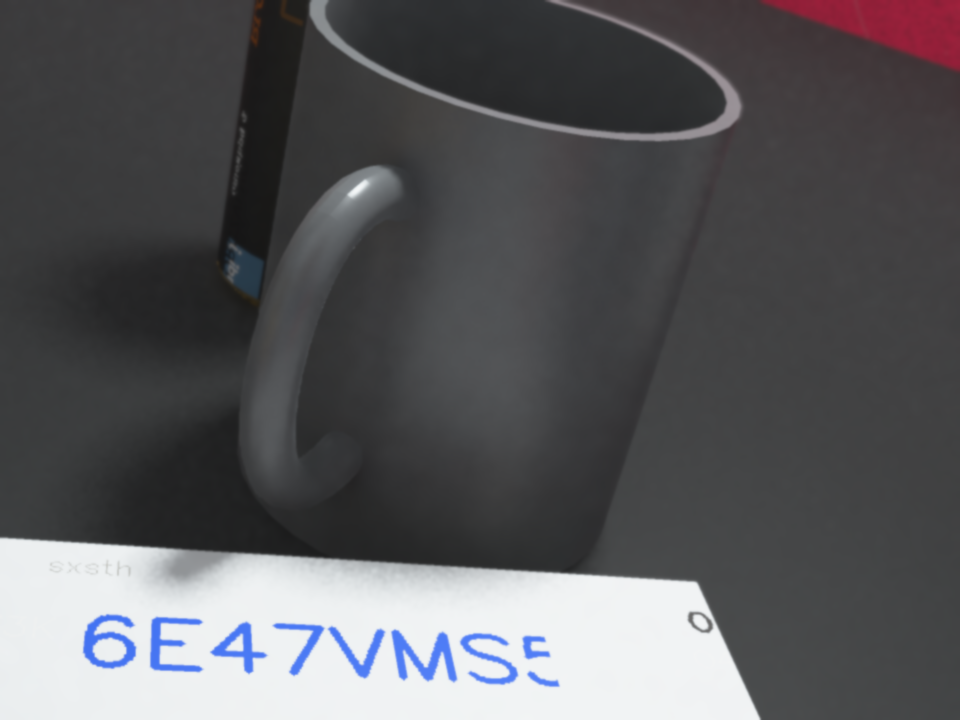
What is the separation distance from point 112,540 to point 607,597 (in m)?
0.102

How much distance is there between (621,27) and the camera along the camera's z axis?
1.040 ft

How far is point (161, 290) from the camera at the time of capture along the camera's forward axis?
0.379 meters

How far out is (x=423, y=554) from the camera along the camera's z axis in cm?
29.2

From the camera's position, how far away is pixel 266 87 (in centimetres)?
35.3

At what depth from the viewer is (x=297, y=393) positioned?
0.244 meters

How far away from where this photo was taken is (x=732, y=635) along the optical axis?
0.305m

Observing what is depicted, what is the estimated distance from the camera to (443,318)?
0.265m

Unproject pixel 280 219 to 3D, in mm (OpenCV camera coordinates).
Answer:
(-41, -29, 289)

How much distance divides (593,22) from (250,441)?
5.28 inches

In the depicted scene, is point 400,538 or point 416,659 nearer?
point 416,659

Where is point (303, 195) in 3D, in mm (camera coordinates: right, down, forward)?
(-35, -32, 276)

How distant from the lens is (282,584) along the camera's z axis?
248 millimetres

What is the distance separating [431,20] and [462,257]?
84 millimetres

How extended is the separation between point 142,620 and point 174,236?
19.6cm

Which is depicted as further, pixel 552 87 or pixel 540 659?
pixel 552 87

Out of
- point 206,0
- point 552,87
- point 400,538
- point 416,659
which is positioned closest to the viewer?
point 416,659

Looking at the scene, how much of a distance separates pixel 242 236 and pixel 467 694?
0.578 feet

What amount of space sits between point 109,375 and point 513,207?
5.19 inches

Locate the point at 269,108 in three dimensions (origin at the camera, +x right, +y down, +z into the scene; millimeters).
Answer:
(-53, -64, 354)

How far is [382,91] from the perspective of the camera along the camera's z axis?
0.252 meters

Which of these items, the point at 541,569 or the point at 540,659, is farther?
the point at 541,569

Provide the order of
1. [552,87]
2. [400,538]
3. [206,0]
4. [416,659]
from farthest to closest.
[206,0] > [552,87] > [400,538] > [416,659]
